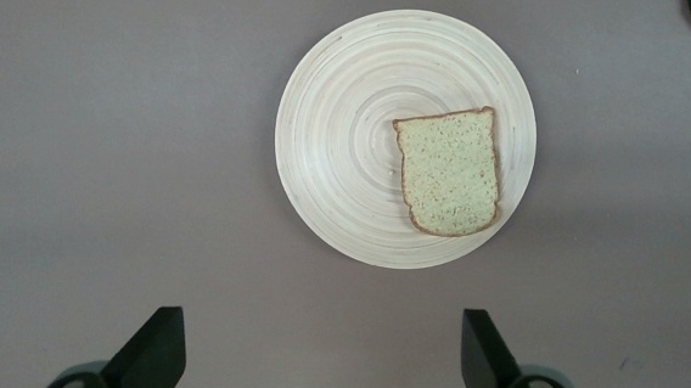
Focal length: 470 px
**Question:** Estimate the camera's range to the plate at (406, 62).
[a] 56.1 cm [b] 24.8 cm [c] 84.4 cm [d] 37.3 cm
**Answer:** a

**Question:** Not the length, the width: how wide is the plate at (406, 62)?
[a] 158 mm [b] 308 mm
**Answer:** b

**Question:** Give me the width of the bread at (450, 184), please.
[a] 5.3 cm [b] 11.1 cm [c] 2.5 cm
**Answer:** b

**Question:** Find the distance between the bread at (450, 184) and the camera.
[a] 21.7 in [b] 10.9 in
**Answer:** a

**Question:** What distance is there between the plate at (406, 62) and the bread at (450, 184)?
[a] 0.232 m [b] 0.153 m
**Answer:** b

